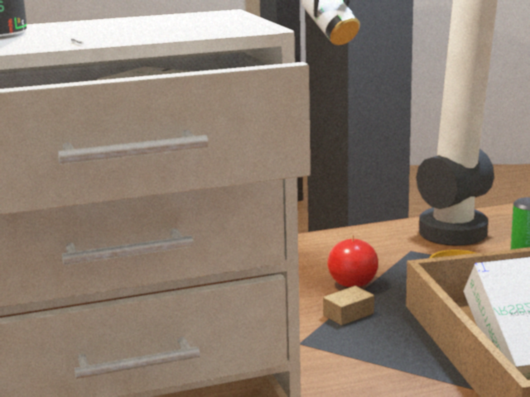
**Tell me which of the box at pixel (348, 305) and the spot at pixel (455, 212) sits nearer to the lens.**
the box at pixel (348, 305)

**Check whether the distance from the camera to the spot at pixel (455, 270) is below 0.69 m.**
no

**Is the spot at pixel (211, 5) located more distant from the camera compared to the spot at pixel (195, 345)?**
yes

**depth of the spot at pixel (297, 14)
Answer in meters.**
about 3.76 m

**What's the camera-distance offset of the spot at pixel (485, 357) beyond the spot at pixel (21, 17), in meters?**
about 0.22 m

